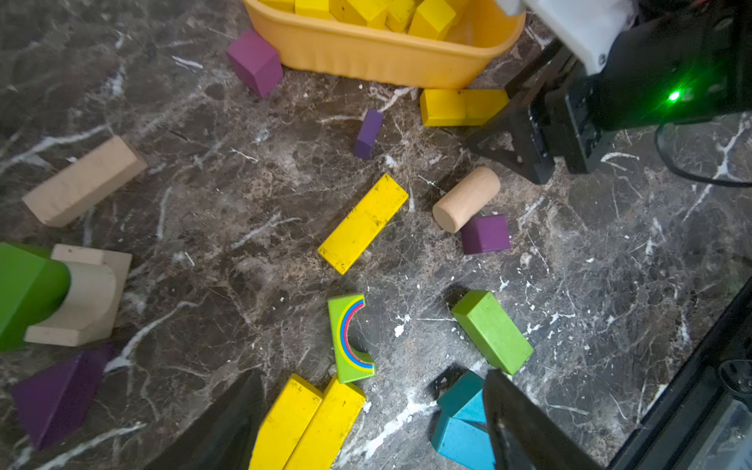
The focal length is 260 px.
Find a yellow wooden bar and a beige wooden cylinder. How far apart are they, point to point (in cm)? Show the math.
Yellow wooden bar: at (299, 400), depth ≈ 20.0 cm
Beige wooden cylinder: at (476, 190), depth ≈ 23.3 cm
Offset in the image plane ≈ 21.4 cm
Depth offset = 23.3 - 20.0 = 3.3 cm
Total distance = √(offset in the image plane² + depth offset²) = √(21.4² + 3.3²) = 21.7 cm
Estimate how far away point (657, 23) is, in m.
0.149
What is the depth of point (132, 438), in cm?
19.2
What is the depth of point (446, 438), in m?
0.215
